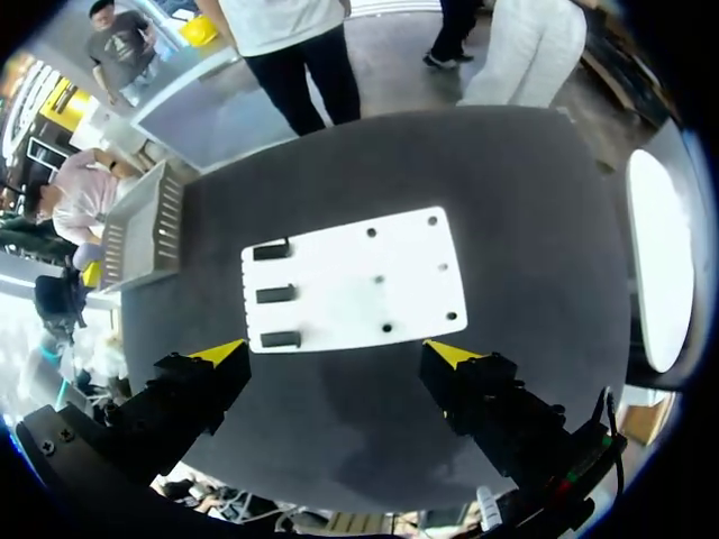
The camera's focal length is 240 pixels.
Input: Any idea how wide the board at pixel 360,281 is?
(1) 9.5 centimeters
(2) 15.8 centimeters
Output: (2)
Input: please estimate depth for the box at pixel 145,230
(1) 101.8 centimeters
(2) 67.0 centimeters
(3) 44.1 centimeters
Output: (3)
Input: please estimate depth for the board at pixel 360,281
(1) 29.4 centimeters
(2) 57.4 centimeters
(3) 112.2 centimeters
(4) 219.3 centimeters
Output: (1)
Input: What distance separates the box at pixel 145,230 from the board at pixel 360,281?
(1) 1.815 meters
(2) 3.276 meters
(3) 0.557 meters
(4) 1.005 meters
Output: (3)
